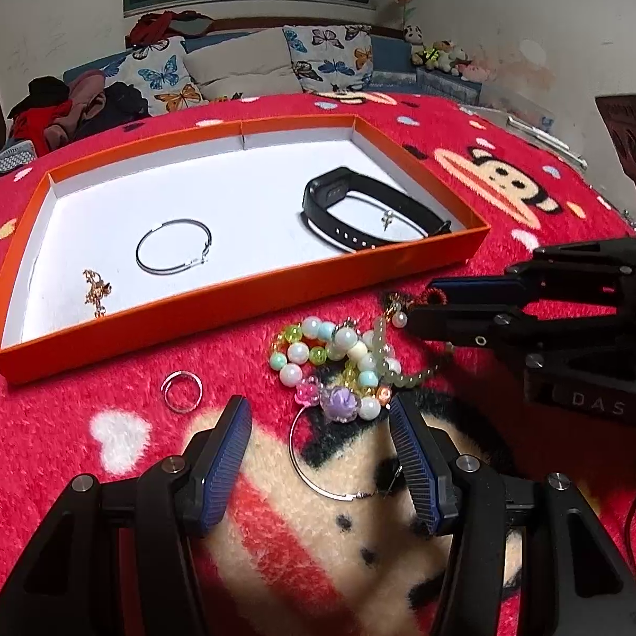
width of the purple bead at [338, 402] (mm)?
15
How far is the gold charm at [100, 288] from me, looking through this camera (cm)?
15.7
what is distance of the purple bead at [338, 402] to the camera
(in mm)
126
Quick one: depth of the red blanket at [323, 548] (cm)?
9.9
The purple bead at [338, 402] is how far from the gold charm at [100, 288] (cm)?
14.7
